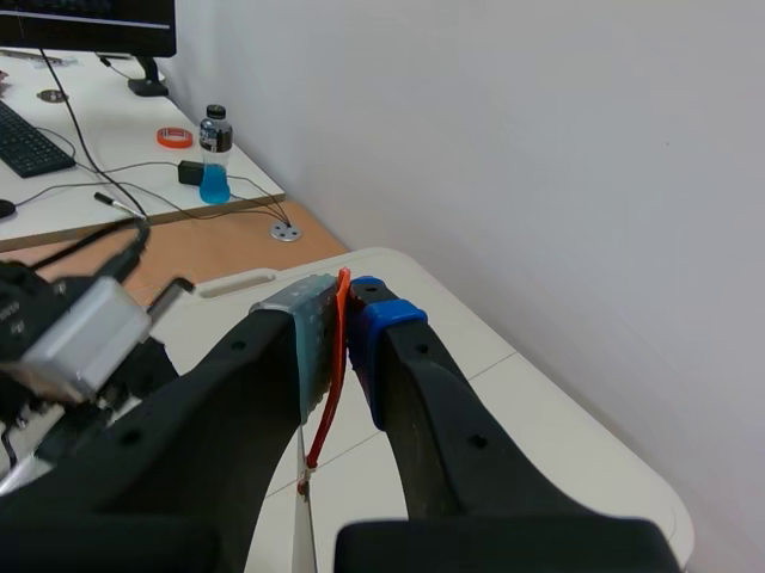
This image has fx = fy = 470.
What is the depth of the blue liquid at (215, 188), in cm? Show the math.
True size ≈ 8.8 cm
Edges: (215, 165), (215, 203)
Apparent size = 203 - 165 = 38 px
Depth = focal length × true size / apparent size = 470 × 8.8 / 38 = 108.8 cm
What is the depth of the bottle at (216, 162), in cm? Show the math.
True size ≈ 22.3 cm
Edges: (216, 105), (216, 203)
Apparent size = 203 - 105 = 98 px
Depth = focal length × true size / apparent size = 470 × 22.3 / 98 = 106.9 cm
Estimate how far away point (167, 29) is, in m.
1.232
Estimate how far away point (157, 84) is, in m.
1.479
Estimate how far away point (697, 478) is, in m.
0.622
